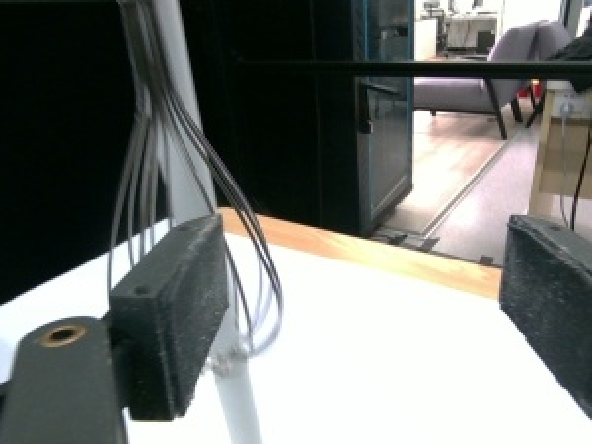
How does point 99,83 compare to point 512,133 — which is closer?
point 99,83

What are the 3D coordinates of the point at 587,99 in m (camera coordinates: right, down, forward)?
(0.873, -0.368, 1.212)

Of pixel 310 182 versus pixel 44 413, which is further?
pixel 310 182

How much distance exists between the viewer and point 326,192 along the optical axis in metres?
1.72

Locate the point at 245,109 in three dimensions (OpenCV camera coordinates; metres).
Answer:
(-0.188, -0.431, 1.663)

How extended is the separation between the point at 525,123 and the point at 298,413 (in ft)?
12.09

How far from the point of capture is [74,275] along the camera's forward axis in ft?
1.85

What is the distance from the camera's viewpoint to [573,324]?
2.91 inches

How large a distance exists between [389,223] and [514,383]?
5.844 feet

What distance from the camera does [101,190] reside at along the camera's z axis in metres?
1.34

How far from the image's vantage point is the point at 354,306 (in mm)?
433

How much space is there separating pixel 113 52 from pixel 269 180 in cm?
71.9

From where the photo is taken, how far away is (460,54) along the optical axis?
4575 millimetres

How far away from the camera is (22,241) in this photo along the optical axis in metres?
1.19

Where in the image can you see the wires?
(154, 184)

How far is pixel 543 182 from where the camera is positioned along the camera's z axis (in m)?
1.40

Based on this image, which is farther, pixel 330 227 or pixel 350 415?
pixel 330 227

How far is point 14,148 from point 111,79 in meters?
0.33
